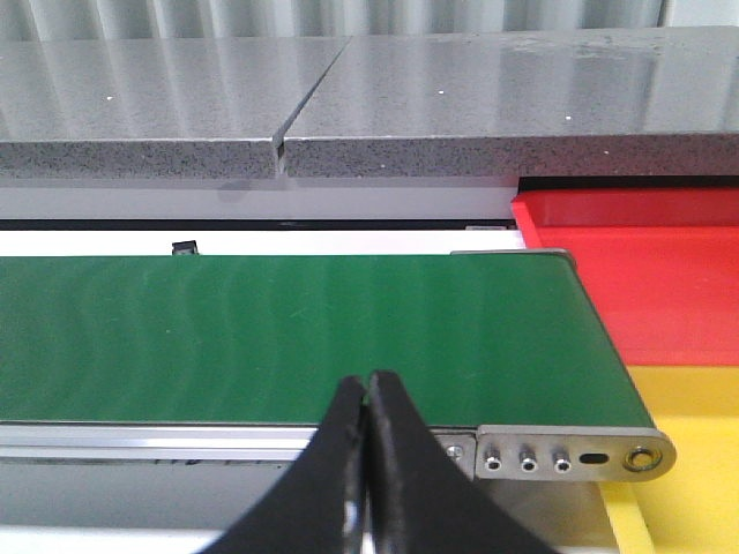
(1) What's nearer the fingertips, the yellow tray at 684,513 or the green conveyor belt?
Solution: The green conveyor belt is nearest.
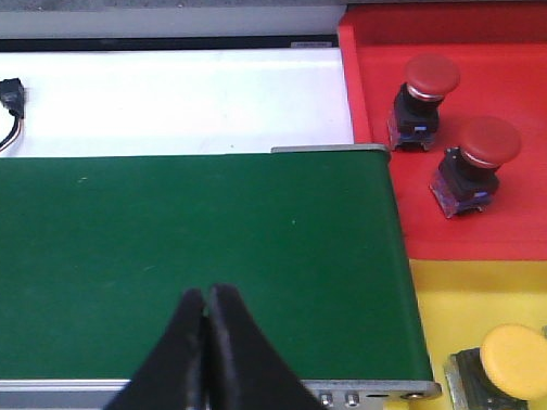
(2) What's nearer the fingertips, the yellow button at 519,359 or the yellow tray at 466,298?
Solution: The yellow button is nearest.
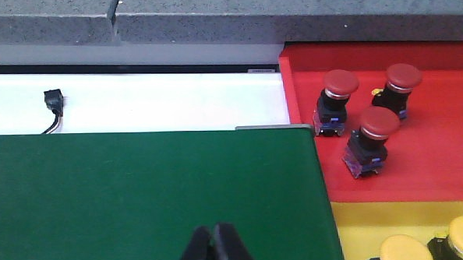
(3) What's nearer the fingertips, the yellow tray at 365,223 or the red tray at 424,163?
Solution: The yellow tray is nearest.
